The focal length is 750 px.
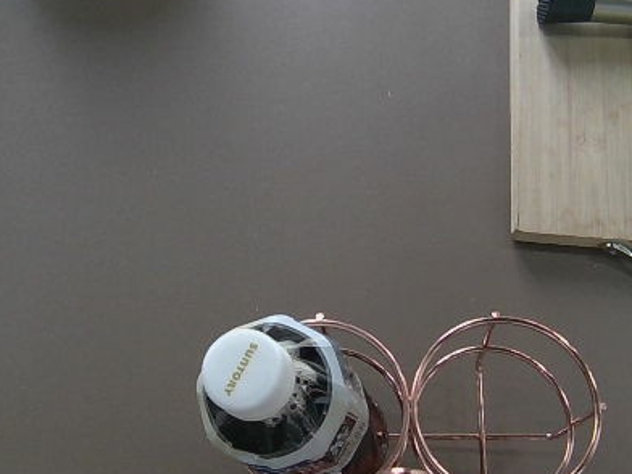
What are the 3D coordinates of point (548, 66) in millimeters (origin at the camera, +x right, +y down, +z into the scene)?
(172, -125, 562)

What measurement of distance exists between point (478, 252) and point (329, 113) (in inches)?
5.89

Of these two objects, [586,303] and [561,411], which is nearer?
[561,411]

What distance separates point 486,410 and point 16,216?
1.124 ft

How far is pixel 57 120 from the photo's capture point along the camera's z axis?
556 mm

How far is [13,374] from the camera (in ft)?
1.569

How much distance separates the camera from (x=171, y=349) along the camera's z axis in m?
0.485

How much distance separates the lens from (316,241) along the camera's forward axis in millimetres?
516

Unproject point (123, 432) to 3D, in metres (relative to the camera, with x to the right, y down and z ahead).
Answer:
(-0.120, 0.122, 0.463)

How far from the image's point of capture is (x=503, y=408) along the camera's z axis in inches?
18.44

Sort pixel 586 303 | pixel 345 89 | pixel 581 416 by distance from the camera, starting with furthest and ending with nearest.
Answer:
pixel 345 89 > pixel 586 303 > pixel 581 416

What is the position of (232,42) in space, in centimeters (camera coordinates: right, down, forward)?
(-6.3, -14.7, 58.4)

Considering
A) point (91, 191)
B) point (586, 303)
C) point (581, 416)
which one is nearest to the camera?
point (581, 416)

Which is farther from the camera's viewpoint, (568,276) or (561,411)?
(568,276)

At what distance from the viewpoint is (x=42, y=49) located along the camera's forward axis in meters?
0.582

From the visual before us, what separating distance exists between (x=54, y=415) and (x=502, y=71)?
399 mm

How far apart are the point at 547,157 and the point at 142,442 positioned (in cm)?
33.4

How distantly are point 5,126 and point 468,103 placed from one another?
33.8 centimetres

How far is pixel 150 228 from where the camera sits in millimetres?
521

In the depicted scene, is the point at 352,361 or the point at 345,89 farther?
the point at 345,89

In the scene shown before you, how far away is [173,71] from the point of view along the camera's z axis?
57.3 centimetres

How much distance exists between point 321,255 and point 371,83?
14.4 cm

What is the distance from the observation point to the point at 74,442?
461mm
